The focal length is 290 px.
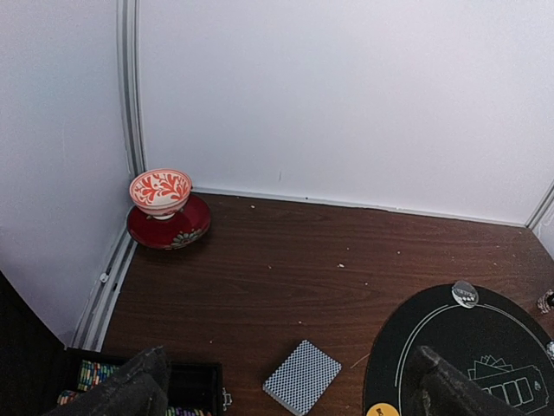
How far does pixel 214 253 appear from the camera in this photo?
1.572 ft

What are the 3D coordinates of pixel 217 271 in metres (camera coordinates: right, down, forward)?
(-0.106, 0.087, 0.451)

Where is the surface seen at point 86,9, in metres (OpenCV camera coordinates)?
(-0.284, -0.296, 0.277)

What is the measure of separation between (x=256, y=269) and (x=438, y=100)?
0.490 meters

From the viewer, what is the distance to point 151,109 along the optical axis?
51.3 centimetres

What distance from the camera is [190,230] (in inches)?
20.04

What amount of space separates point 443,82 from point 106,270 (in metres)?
0.744

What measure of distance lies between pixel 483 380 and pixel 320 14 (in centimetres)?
66.6

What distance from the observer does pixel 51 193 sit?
0.300 m

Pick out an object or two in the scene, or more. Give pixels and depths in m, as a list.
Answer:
- red saucer (169, 228): 0.506 m

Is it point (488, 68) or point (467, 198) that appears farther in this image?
point (467, 198)

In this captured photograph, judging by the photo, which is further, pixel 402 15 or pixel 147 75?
pixel 147 75

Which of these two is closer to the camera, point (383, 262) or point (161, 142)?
point (383, 262)

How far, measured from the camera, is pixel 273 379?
0.315m

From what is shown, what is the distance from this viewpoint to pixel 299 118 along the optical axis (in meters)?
0.543

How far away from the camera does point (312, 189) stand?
2.121 ft

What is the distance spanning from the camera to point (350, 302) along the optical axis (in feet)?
1.457

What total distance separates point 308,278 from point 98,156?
0.415 m
